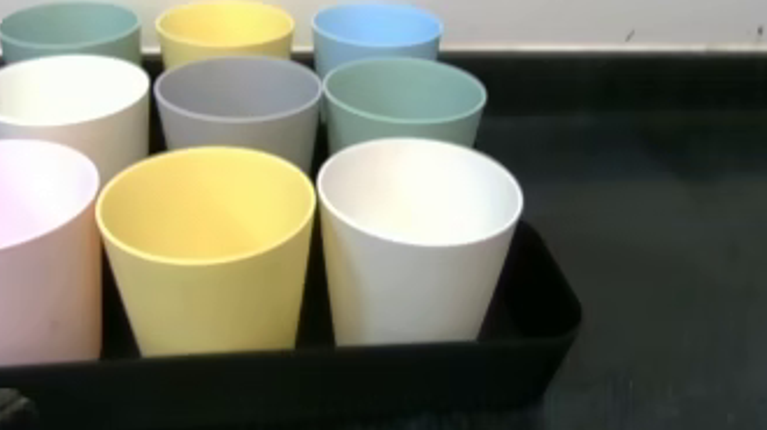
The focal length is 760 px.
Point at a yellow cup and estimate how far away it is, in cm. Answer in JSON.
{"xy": [205, 210], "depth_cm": 29.4}
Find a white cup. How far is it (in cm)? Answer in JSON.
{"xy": [417, 196], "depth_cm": 30.9}
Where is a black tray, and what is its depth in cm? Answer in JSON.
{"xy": [119, 393], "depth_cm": 26.2}
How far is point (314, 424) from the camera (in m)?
0.291
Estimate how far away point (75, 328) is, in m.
0.270
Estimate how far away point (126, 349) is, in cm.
30.1
